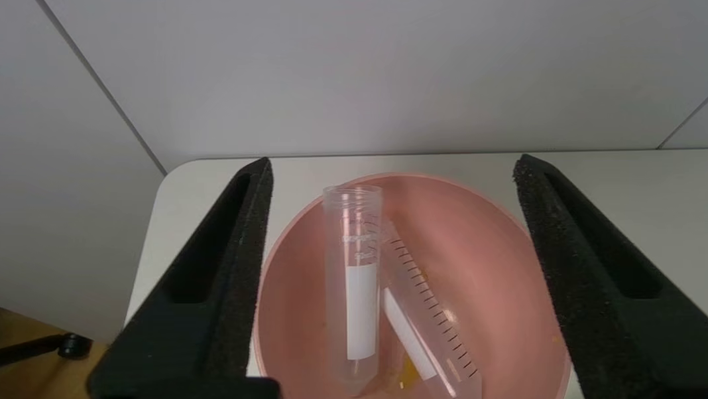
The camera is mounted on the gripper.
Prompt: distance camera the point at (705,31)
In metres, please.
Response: About 0.234 m

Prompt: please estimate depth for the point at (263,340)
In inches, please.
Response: About 7.9 in

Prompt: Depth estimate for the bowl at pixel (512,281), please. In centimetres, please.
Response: About 23.3 cm

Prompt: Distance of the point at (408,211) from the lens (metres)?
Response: About 0.256 m

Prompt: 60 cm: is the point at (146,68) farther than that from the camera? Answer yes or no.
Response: No

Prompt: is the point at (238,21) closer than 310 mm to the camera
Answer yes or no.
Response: Yes

